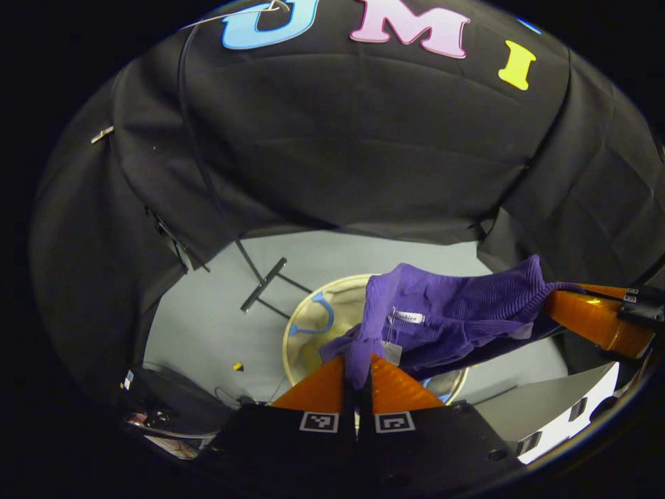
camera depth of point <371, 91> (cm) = 43.2
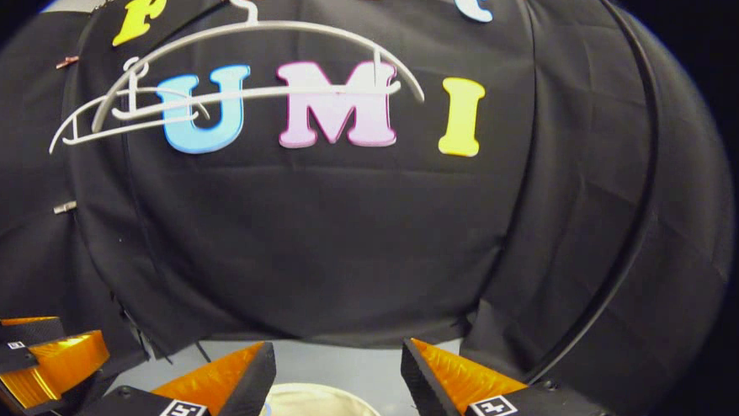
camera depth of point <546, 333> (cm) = 82.4
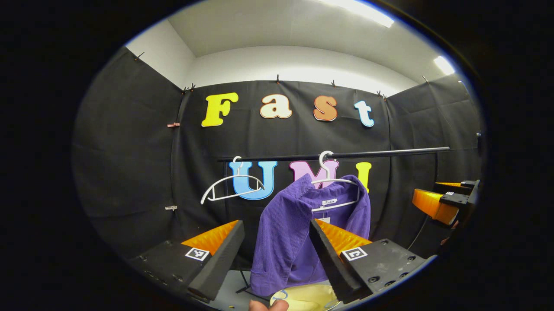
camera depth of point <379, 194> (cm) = 89.8
